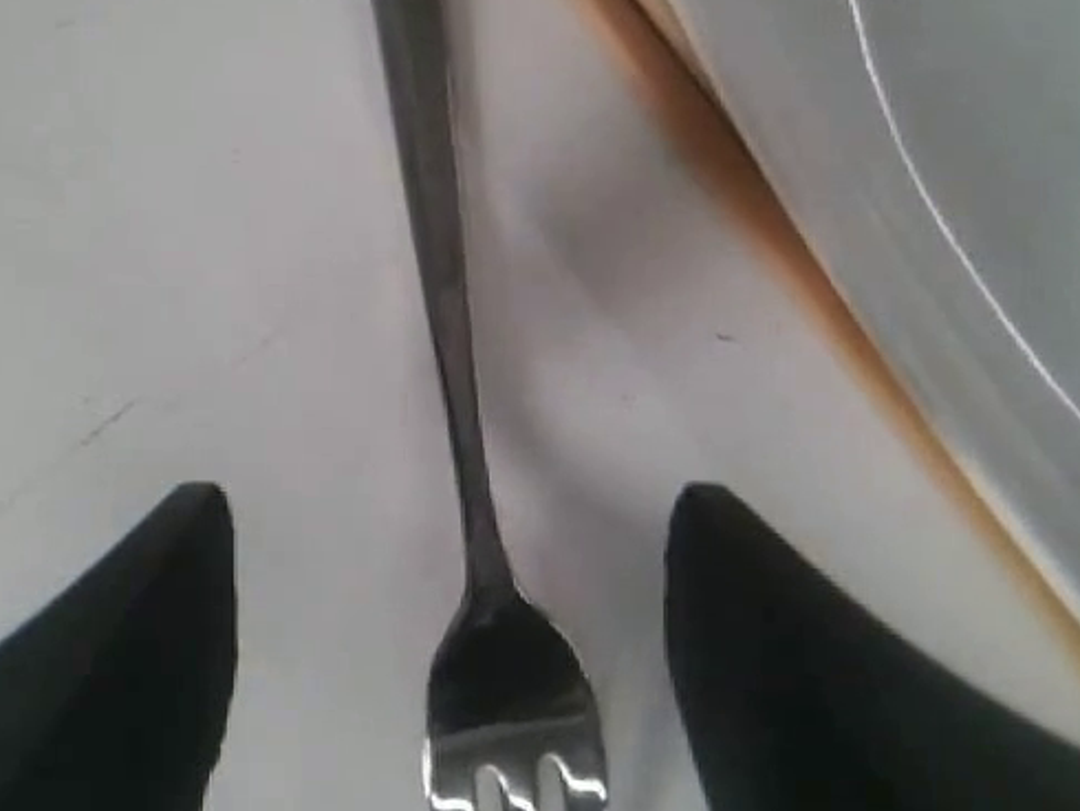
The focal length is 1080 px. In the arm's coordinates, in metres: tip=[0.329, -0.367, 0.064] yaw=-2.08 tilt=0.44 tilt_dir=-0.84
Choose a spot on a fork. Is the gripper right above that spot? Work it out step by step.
Fork: pixel (514, 712)
Where the gripper would land: (419, 515)
Offset right in the image: about 0.012 m
Offset up in the image: about -0.024 m
Image right, in the arm's axes = (cos(yaw), sin(yaw)) = (cos(-2.08), sin(-2.08)) = (-0.487, -0.873)
Image up, in the arm's axes = (-sin(yaw), cos(yaw)) = (0.873, -0.487)
Move = offset right * image right + offset up * image up = 0.012 * (-0.487, -0.873) + (-0.024) * (0.873, -0.487) = (-0.027, 0.001) m
Goal = tip + move = (0.329, -0.367) + (-0.027, 0.001) = (0.302, -0.366) m
Length of the move = sqrt((-0.027)^2 + 0.001^2) = 0.027 m
Lined up (within 0.02 m)? 0.027 >= 0.02, so no
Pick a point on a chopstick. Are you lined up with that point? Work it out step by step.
Chopstick: pixel (690, 117)
Where the gripper would land: (419, 515)
Offset right in the image: about 0.038 m
Offset up in the image: about 0.055 m
Image right, in the arm's axes = (cos(yaw), sin(yaw)) = (cos(-2.08), sin(-2.08)) = (-0.487, -0.873)
Image up, in the arm's axes = (-sin(yaw), cos(yaw)) = (0.873, -0.487)
Move = offset right * image right + offset up * image up = 0.038 * (-0.487, -0.873) + 0.055 * (0.873, -0.487) = (0.030, -0.060) m
Goal = tip + move = (0.329, -0.367) + (0.030, -0.060) = (0.359, -0.427) m
Length of the move = sqrt(0.030^2 + (-0.060)^2) = 0.067 m
Lined up (within 0.02 m)? 0.067 >= 0.02, so no
